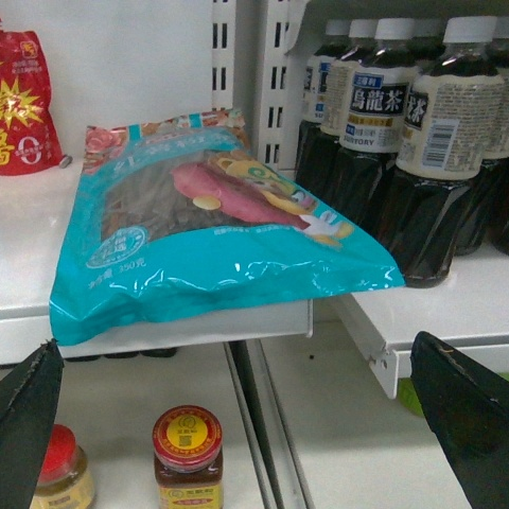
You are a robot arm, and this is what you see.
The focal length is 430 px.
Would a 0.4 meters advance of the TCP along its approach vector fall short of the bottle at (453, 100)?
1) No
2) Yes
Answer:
1) No
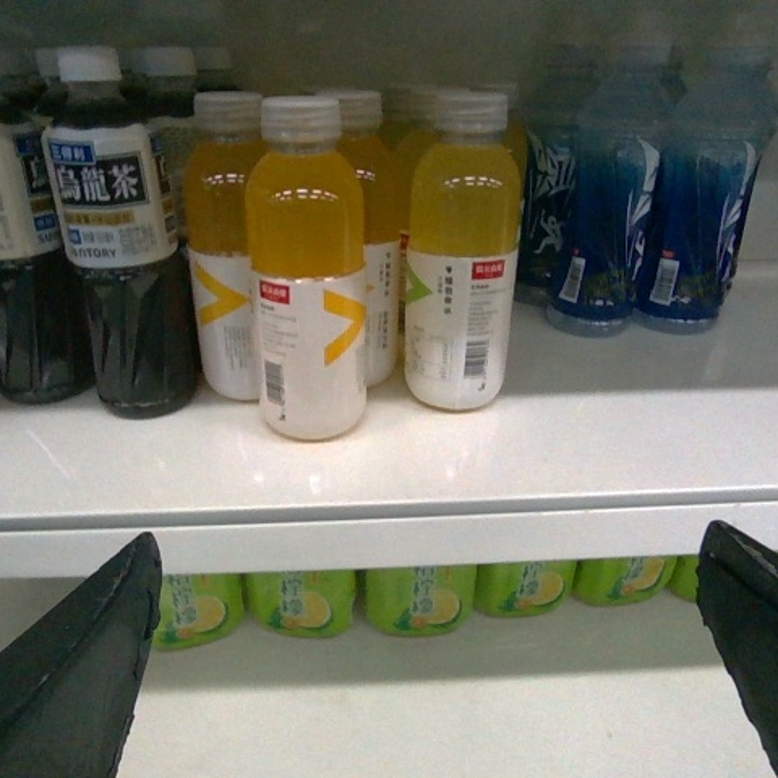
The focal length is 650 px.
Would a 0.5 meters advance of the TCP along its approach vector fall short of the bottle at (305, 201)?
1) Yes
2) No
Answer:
2) No
